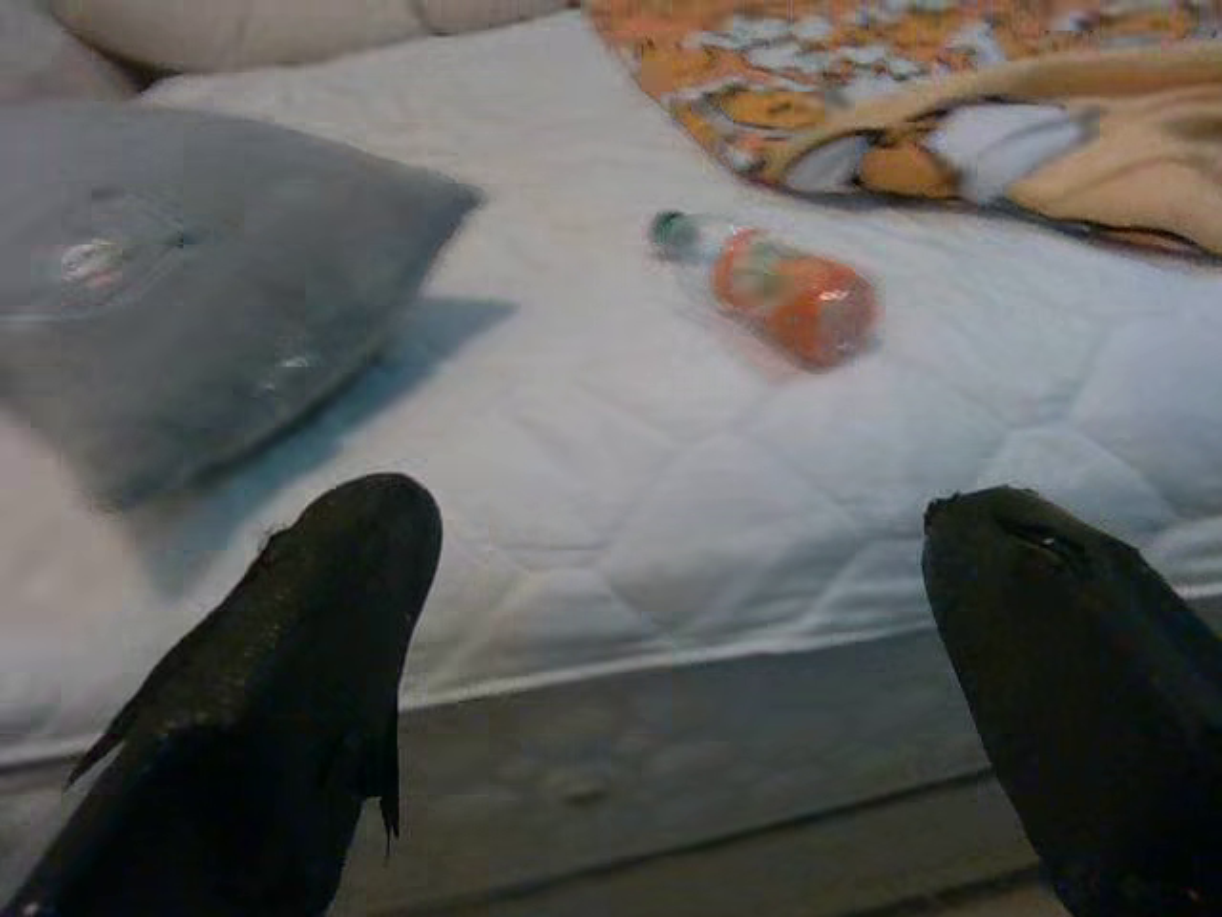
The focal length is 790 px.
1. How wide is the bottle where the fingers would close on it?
57 millimeters
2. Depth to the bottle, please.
477 millimeters
